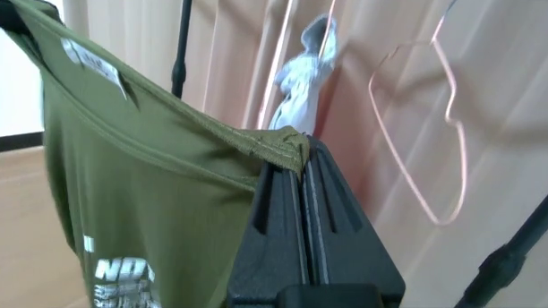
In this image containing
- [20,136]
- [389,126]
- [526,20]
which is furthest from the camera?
[20,136]

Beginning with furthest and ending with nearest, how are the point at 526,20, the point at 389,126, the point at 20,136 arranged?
the point at 20,136 > the point at 389,126 > the point at 526,20

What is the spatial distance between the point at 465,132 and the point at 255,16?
47.5cm

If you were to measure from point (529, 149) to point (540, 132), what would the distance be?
29mm

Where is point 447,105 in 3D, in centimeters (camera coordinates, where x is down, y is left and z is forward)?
(-8.5, -30.2, 50.1)

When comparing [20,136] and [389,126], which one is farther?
[20,136]

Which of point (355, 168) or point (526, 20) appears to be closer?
point (526, 20)

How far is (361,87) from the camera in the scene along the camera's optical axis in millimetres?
557

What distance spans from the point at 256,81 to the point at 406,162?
370 mm

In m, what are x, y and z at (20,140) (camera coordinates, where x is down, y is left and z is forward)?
(-0.072, 1.320, 1.495)

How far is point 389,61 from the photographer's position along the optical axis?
0.51m

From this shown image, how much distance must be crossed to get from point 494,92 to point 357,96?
0.22 metres

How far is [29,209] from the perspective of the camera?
3.905 ft

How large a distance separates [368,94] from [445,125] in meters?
0.15

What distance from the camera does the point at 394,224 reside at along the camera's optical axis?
2.025 feet

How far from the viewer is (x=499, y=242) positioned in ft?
1.71

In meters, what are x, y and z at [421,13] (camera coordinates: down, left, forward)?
(-0.224, -0.236, 0.461)

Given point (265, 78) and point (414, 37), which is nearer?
point (414, 37)

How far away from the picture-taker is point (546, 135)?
42.9cm

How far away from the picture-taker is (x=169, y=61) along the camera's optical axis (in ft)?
2.71

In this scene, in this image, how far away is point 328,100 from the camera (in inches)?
24.24

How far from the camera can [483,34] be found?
440 mm

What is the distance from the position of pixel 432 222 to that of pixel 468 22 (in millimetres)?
359
